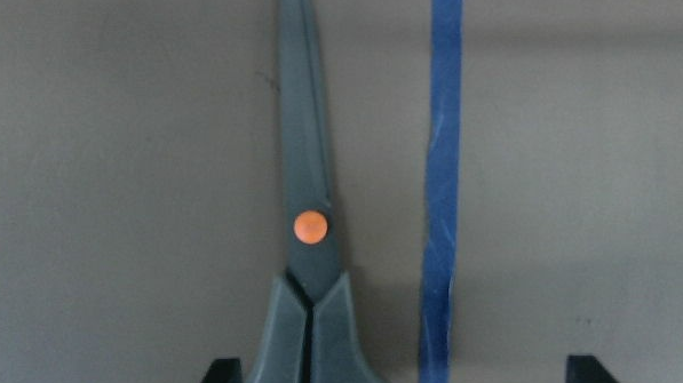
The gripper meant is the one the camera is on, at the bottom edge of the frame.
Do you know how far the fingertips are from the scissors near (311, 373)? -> 0.028 meters.
